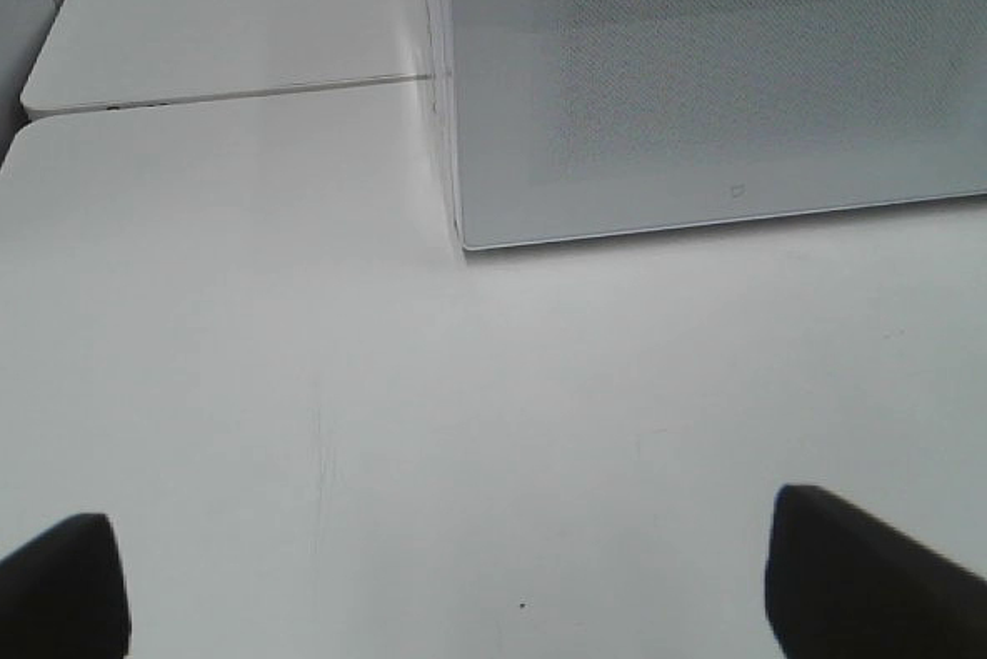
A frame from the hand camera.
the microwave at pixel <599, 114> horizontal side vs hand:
Right
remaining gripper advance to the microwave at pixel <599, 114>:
37.5 centimetres
